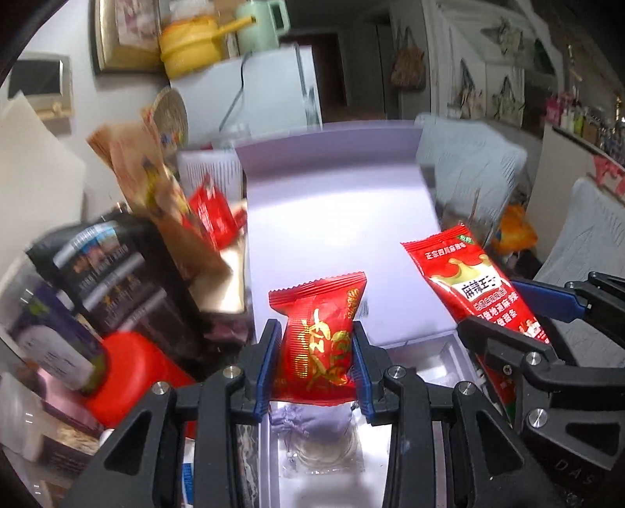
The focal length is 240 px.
**Question:** So how far is the lilac pouch @ (313, 420) from point (439, 368)?
**Answer:** Approximately 17.3 centimetres.

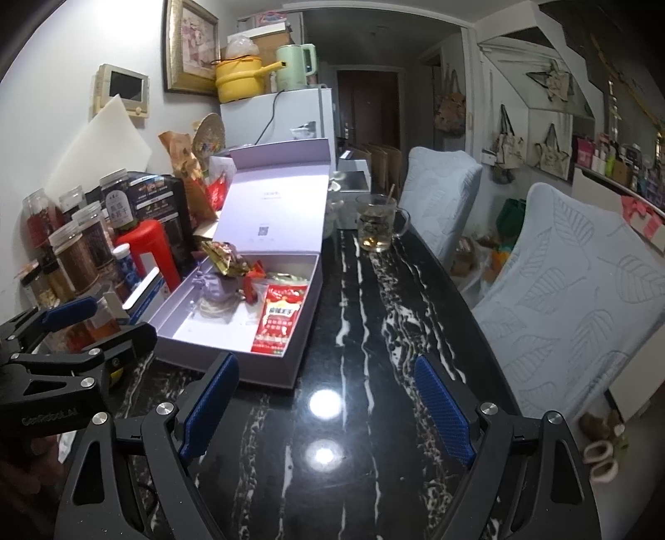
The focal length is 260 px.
**Question:** So how far is the red snack packet @ (281, 318) from the gold foil bag @ (225, 258)?
**Answer:** Approximately 14.3 centimetres.

